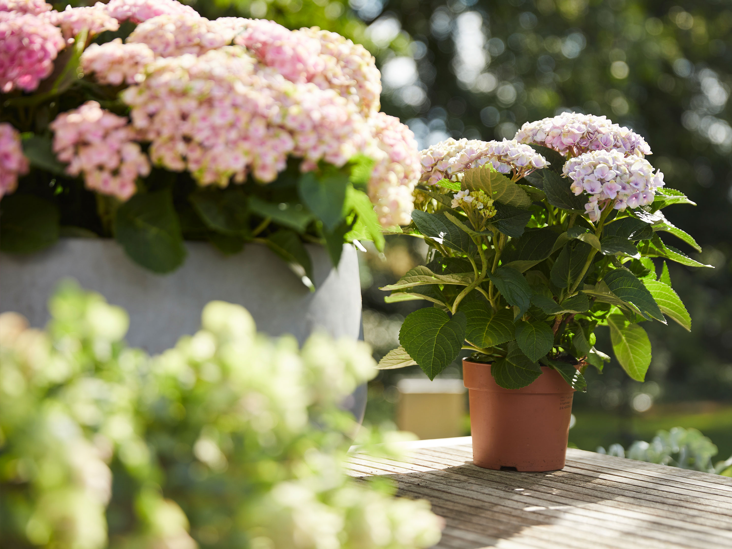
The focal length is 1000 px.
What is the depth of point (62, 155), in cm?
87.3
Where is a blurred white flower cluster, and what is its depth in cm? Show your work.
Position in the image: (478, 156)
Edges: (422, 161), (542, 156)
Size in pixels = sqrt((542 - 422)**2 + (161 - 156)**2) = 120 px
Physical size ~ 13.9 cm
Depth = focal length * physical size / size in pixels = 1000 * 13.9 / 120 = 115.8 cm
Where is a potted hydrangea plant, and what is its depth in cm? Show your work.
Position in the image: (537, 274)
Edges: (478, 464), (584, 116)
Size in pixels = sqrt((584 - 478)**2 + (464 - 116)**2) = 364 px
Physical size ~ 42.0 cm
Depth = focal length * physical size / size in pixels = 1000 * 42.0 / 364 = 115.4 cm
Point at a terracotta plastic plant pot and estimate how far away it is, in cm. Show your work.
Position in the image: (518, 420)
Edges: (462, 378), (565, 446)
Size in pixels = sqrt((565 - 462)**2 + (446 - 378)**2) = 123 px
Physical size ~ 14.6 cm
Depth = focal length * physical size / size in pixels = 1000 * 14.6 / 123 = 118.7 cm
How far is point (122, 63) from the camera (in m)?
0.919
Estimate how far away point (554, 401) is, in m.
1.179
